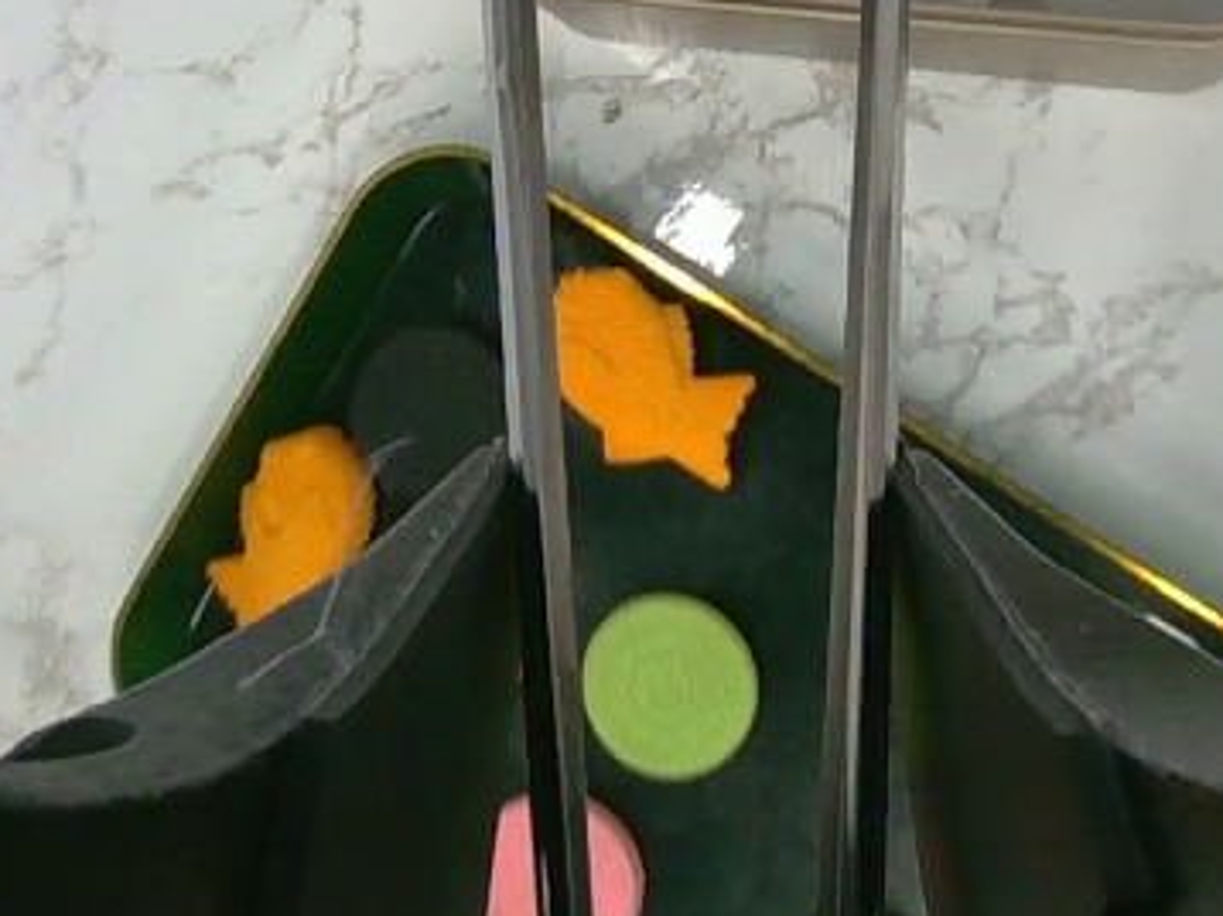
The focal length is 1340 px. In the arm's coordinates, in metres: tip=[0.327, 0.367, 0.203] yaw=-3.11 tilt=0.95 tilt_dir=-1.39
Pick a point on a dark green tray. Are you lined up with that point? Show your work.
Dark green tray: at (401, 268)
Spot straight below the gripper: (865, 429)
Offset right in the picture ~ -0.122 m
Offset up in the picture ~ 0.043 m
Picture right, in the arm's axes = (cos(yaw), sin(yaw)) = (cos(-3.11), sin(-3.11)) = (-1.000, -0.032)
Picture up, in the arm's axes = (-sin(yaw), cos(yaw)) = (0.032, -1.000)
Move = offset right * picture right + offset up * picture up = -0.122 * (-1.000, -0.032) + 0.043 * (0.032, -1.000) = (0.123, -0.039) m
New position = tip + move = (0.327, 0.367) + (0.123, -0.039) = (0.450, 0.328) m
Distance to move = sqrt(0.123**2 + (-0.039)**2) = 0.129 m
Lined up (within 0.02 m)? 0.129 >= 0.02, so no
